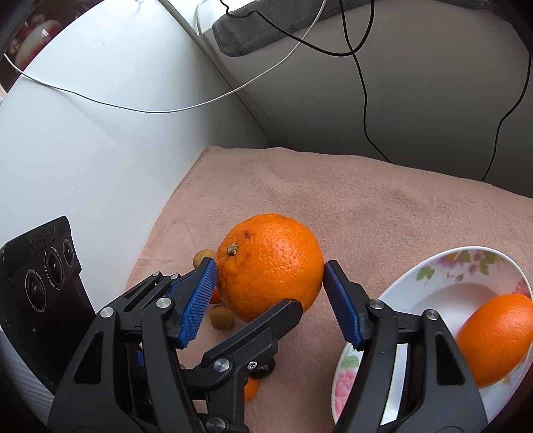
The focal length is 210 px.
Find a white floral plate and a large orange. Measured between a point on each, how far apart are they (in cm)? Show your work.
White floral plate: pixel (433, 286), depth ≈ 10.3 cm
Large orange: pixel (269, 259), depth ≈ 10.2 cm
Difference across the image ≈ 12.2 cm
Depth difference = 10.3 - 10.2 = 0.1 cm
Total distance = sqrt(difference across the image^2 + depth difference^2) = sqrt(12.2^2 + 0.1^2) = 12.2 cm
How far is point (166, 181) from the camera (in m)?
0.329
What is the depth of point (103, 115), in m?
0.207
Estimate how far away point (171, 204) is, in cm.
33.6
